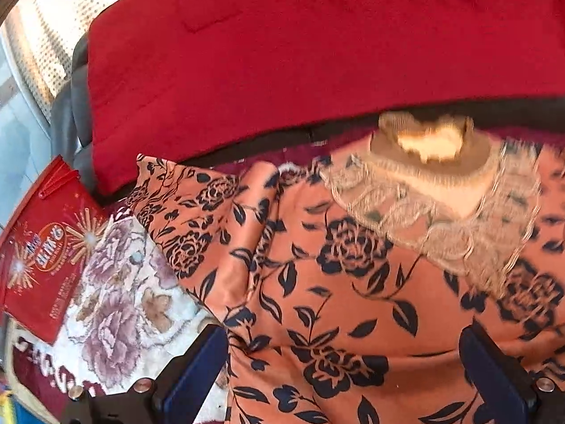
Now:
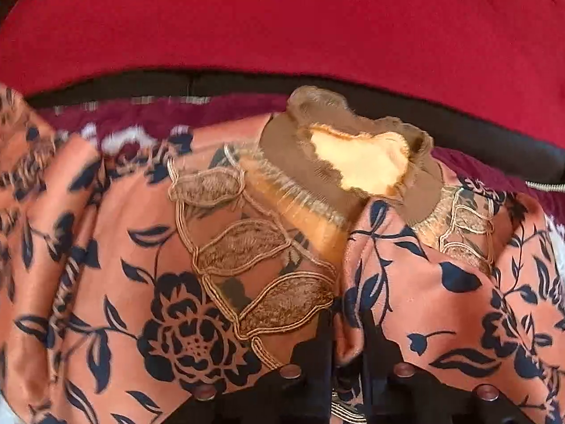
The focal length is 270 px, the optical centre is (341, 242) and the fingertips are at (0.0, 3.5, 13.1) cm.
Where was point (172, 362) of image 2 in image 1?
[341, 261]
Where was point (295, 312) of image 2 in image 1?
[409, 217]
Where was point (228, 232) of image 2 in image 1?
[365, 193]
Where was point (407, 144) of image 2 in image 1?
[459, 129]
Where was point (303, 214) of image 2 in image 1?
[405, 175]
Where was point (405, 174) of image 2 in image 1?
[462, 145]
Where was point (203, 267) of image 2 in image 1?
[355, 211]
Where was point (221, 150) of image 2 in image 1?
[350, 158]
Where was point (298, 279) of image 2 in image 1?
[409, 205]
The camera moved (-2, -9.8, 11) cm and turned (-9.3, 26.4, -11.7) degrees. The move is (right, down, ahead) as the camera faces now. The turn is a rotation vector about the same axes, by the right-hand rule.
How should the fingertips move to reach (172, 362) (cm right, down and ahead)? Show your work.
Match in image 1: (341, 261)
Lens distortion: too large to triangulate
Depth by eye ≈ 11.4 cm
Right of the camera ≈ -9.2 cm
Down from the camera ≈ 6.5 cm
Offset = (right, down, depth) - fingertips = (-9.2, 6.5, 11.4) - (0.0, 3.5, 13.1) = (-9.2, 3.0, -1.7) cm
Between the fingers? no
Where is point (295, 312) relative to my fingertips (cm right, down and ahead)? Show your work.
Match in image 1: (409, 217)
Lens distortion: small
Corrected for the turn = (409, 217) rotated by (9.3, -26.4, 11.7) degrees = (291, 174)
Disparity in y = 174 - 312 = -138 px
Pixels from centre = 174 - 242 = -68 px
Depth = (focal length * move down - pixels from centre * move ahead) / disparity = (270 * (-9.8) - (-68) * 11) / (-138) = (-2646 - (-748)) / (-138) = -1898 / (-138) = 13.8 cm
Right of the camera ≈ -2.5 cm
Down from the camera ≈ 3.7 cm
Offset = (right, down, depth) - fingertips = (-2.5, 3.7, 13.8) - (0.0, 3.5, 13.1) = (-2.5, 0.2, 0.7) cm
Between the fingers? maybe
